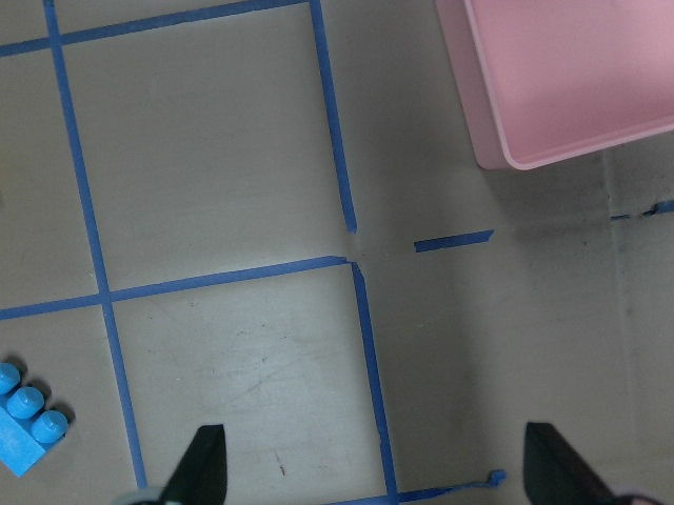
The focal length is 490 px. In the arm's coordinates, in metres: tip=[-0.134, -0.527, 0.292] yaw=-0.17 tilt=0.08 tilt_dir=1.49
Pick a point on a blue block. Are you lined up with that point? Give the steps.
Blue block: at (26, 422)
Going straight down, the gripper lands at: (358, 304)
Gap right in the image ≈ -0.313 m
Gap up in the image ≈ -0.102 m
Image right, in the arm's axes = (cos(yaw), sin(yaw)) = (cos(-0.17), sin(-0.17)) = (0.986, -0.169)
Image up, in the arm's axes = (-sin(yaw), cos(yaw)) = (0.169, 0.986)
Move = gap right × image right + gap up × image up = -0.313 × (0.986, -0.169) + (-0.102) × (0.169, 0.986) = (-0.326, -0.048) m
Target = tip + move = (-0.134, -0.527) + (-0.326, -0.048) = (-0.460, -0.575) m
Length of the move = √((-0.326)² + (-0.048)²) = 0.330 m
Lined up (within 0.02 m)? 0.330 ≥ 0.02, so no
